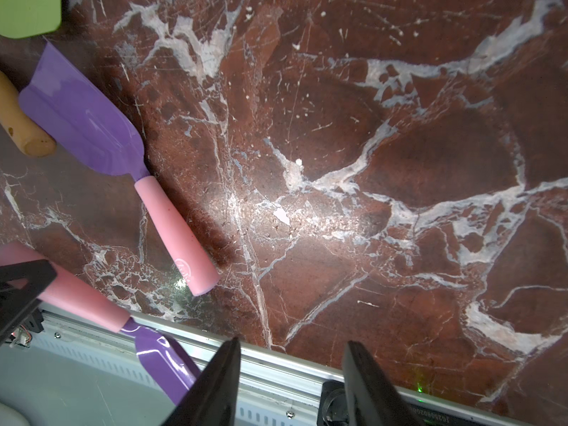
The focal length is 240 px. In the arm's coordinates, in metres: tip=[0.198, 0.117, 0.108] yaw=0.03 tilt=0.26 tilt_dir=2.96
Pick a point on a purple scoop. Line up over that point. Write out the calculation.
Purple scoop: at (62, 101)
Going straight down, the gripper lands at: (326, 229)
Gap right in the picture ≈ -0.206 m
Gap up in the picture ≈ 0.084 m
Picture right, in the arm's axes = (cos(yaw), sin(yaw)) = (cos(0.03), sin(0.03)) = (1.000, 0.030)
Picture up, in the arm's axes = (-sin(yaw), cos(yaw)) = (-0.030, 1.000)
Move = gap right × picture right + gap up × picture up = -0.206 × (1.000, 0.030) + 0.084 × (-0.030, 1.000) = (-0.209, 0.078) m
Target = tip + move = (0.198, 0.117) + (-0.209, 0.078) = (-0.011, 0.195) m
Length of the move = √((-0.209)² + 0.078²) = 0.223 m
Already lined up (within 0.02 m)? 0.223 ≥ 0.02, so no
